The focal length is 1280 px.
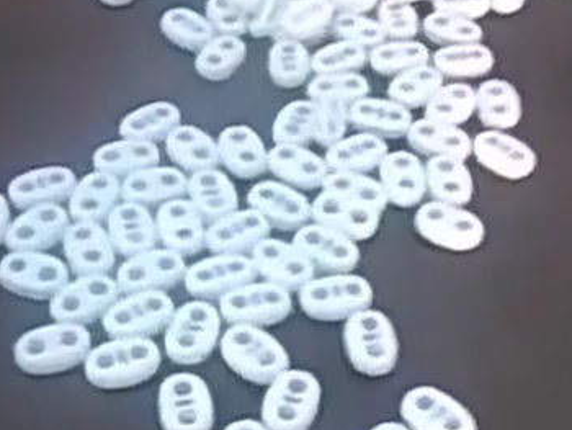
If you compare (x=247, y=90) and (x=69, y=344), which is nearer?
(x=69, y=344)

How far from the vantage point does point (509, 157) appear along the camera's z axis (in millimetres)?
449

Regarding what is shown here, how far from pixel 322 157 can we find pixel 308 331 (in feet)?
0.24

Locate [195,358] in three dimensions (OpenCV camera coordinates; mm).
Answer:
(-27, 43, 387)

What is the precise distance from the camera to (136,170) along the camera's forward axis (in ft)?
1.42

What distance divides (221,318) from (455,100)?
0.430 feet

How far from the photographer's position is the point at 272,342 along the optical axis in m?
0.39

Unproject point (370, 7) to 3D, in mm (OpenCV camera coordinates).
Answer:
(32, -80, 496)

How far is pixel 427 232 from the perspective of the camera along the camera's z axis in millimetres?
424

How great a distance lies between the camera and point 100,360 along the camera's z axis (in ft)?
1.25

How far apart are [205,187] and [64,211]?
0.05 metres

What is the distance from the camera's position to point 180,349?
38.7 cm

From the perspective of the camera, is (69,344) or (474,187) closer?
(69,344)

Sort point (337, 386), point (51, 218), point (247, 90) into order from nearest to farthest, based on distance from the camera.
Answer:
point (337, 386) < point (51, 218) < point (247, 90)

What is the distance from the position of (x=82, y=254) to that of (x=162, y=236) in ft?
0.09

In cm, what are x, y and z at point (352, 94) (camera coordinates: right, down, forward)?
(2.4, -4.4, 46.6)

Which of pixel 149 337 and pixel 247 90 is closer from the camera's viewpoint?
pixel 149 337

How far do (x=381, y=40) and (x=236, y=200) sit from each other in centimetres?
9.8

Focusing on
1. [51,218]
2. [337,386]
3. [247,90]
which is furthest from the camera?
[247,90]

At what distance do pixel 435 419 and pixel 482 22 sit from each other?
191mm

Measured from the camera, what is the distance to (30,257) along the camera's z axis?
0.40m

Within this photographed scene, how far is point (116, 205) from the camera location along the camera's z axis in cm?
42.2

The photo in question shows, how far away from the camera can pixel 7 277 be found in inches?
16.04
